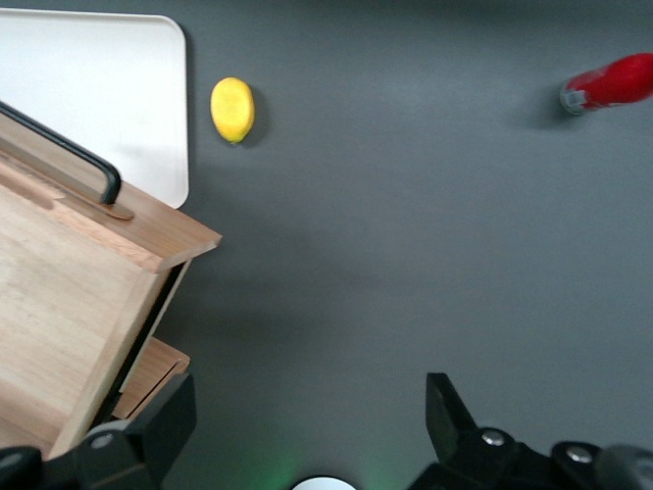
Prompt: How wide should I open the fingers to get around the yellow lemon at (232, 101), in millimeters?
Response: 58 millimetres.

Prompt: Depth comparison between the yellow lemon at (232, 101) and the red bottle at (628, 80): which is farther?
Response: The yellow lemon.

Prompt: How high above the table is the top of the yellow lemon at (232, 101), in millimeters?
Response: 41 millimetres.

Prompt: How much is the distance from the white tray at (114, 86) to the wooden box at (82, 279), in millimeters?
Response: 316 millimetres.

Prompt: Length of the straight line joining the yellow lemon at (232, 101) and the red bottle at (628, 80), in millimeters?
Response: 465 millimetres.

